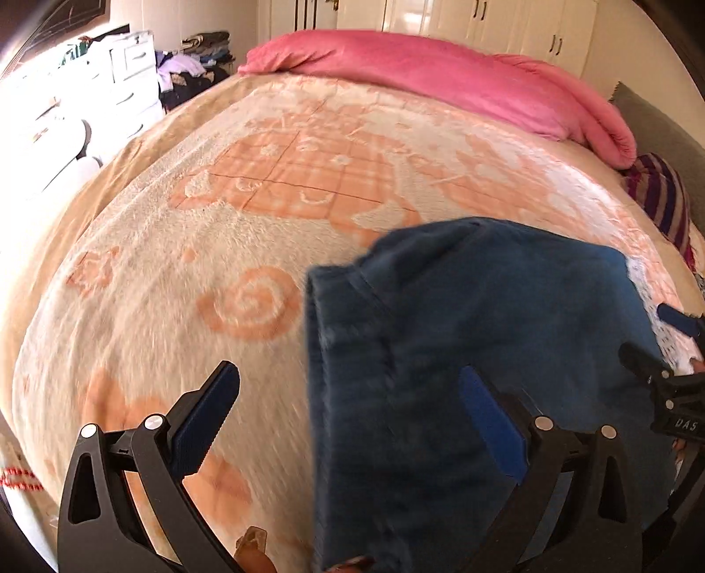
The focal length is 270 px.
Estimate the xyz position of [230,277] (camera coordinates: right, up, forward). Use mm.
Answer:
(-85, 9, 180)

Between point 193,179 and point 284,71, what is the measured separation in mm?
638

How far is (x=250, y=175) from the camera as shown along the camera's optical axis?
248 millimetres

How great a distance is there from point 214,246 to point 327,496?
0.619 ft

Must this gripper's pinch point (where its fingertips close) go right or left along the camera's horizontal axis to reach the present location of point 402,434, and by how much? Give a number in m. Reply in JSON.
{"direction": "right", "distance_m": 0.025}

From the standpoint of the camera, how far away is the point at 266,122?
338 mm

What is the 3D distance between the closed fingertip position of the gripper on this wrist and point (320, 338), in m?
0.02

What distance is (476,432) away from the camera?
115 millimetres

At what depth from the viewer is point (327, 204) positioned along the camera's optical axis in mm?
230

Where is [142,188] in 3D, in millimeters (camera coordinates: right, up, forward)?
(-240, 117, 228)

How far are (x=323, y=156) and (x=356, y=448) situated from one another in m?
0.28

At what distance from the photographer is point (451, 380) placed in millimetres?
132

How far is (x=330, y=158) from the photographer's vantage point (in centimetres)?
28.0

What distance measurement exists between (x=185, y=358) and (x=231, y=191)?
0.17 m

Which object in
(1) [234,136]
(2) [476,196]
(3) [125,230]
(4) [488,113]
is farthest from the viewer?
(4) [488,113]

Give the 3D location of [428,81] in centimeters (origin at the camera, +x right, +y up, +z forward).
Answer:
(19.8, 53.1, 51.6)

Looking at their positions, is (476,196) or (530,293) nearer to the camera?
(530,293)

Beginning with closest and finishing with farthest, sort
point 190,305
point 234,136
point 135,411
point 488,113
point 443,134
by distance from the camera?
point 135,411
point 190,305
point 234,136
point 443,134
point 488,113

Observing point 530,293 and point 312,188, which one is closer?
point 530,293

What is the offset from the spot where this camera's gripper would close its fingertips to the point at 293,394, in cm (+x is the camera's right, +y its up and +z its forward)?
(-3.1, -2.3, 0.9)

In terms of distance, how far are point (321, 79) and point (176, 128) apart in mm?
311

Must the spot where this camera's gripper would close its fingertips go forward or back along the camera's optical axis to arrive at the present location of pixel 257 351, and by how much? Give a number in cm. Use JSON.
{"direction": "forward", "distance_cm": 2.1}

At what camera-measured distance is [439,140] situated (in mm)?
350

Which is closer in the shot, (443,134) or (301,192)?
(301,192)

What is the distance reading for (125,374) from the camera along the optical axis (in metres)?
0.12

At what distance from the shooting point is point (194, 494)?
9.5cm

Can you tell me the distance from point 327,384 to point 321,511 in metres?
0.07
